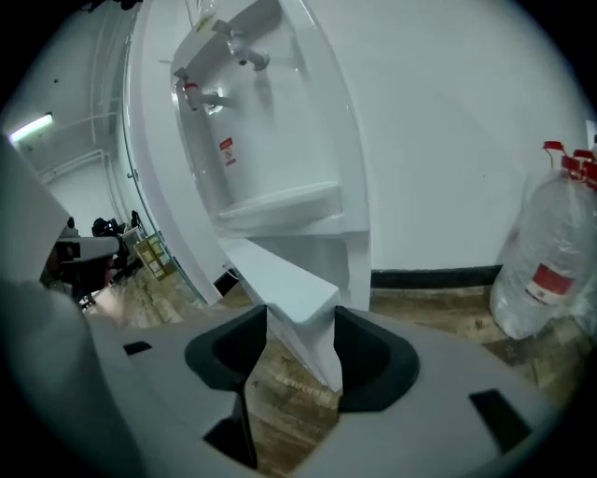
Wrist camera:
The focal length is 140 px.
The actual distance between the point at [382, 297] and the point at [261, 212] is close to 0.517 meters.
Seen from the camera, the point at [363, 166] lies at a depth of 0.129 meters.
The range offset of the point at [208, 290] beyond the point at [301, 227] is 0.473 meters.
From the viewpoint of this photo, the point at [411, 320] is 0.345 meters away.
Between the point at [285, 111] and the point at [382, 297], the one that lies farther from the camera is the point at [382, 297].
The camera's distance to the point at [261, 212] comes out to 0.187 meters.
